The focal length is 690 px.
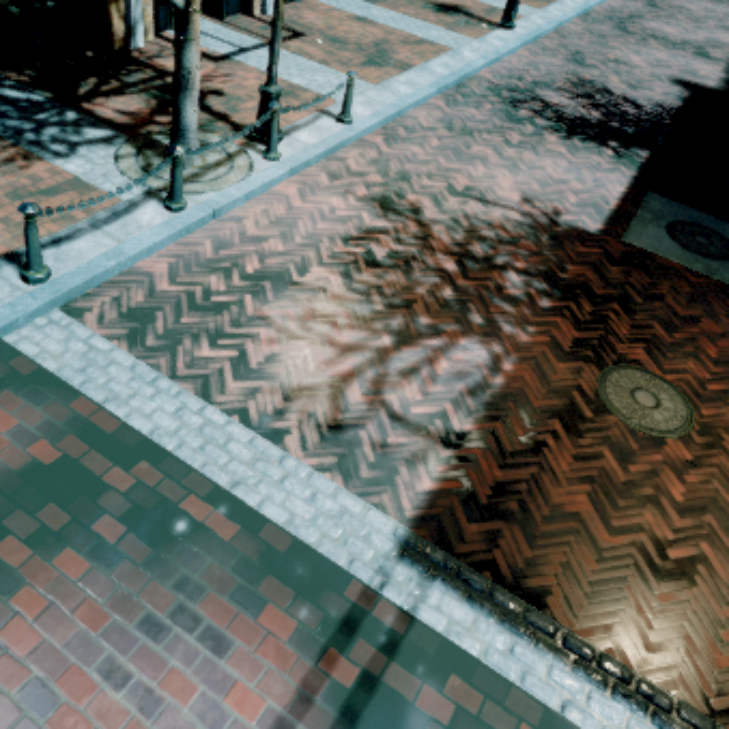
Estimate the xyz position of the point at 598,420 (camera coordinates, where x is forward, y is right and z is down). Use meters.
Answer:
(7.15, 2.38, 0.52)

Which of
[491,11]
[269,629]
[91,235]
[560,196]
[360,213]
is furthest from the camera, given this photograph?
[491,11]

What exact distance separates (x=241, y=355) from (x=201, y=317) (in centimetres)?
71

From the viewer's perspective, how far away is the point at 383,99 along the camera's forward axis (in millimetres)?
12074

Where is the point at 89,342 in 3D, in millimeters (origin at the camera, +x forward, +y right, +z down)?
(6662, -2654, -243)

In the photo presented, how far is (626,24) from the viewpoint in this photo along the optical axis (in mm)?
20390

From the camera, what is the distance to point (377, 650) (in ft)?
16.7

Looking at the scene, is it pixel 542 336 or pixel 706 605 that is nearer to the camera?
pixel 706 605

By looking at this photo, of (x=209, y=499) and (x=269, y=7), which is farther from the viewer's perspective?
(x=269, y=7)

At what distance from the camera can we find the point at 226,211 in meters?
8.71

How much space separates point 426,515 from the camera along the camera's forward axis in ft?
19.6

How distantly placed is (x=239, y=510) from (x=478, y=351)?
323 cm

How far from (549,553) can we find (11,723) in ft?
12.9

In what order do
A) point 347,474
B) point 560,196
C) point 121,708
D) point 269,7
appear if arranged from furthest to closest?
point 269,7 → point 560,196 → point 347,474 → point 121,708

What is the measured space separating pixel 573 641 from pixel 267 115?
727cm

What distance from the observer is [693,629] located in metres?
5.66

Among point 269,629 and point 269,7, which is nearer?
point 269,629

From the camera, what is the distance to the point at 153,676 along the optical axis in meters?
4.71

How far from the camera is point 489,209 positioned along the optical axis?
32.8 feet

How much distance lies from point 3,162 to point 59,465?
4.89 m

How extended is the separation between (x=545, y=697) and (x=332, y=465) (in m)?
2.32

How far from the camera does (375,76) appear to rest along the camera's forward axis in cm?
1296

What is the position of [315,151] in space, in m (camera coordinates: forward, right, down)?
(10.07, -0.75, -3.26)
